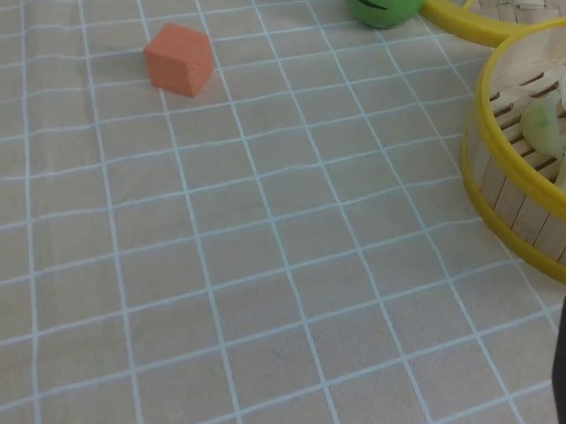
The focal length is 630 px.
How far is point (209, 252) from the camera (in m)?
0.400
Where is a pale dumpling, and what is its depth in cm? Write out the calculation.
Pixel: (541, 133)
Edge pixels: (521, 125), (558, 124)
Apparent size = sqrt((558 - 521)^2 + (125 - 124)^2) = 37 px
Actual size: about 2.6 cm
Distance from the camera = focal length * actual size / apparent size = 630 * 2.6 / 37 = 44.3 cm
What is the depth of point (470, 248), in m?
0.426
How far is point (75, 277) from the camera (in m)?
0.377
